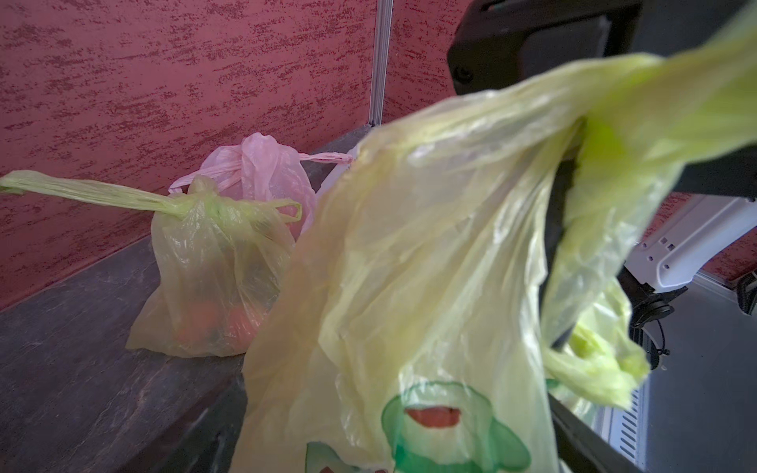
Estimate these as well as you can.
How far do I shift left or right to line up with the pink bag at (270, 172)?
Options: right 0.173 m | left 0.173 m
left 0.173 m
Tell me the along-axis distance from the gripper's tips to the knotted yellow bag at (212, 278).
Options: 0.465 m | 0.205 m | 0.136 m | 0.308 m
0.205 m
In gripper-forward terms, how far away is the pink bag at (270, 172) from the tips?
Options: 0.374 m | 0.542 m | 0.787 m
0.374 m
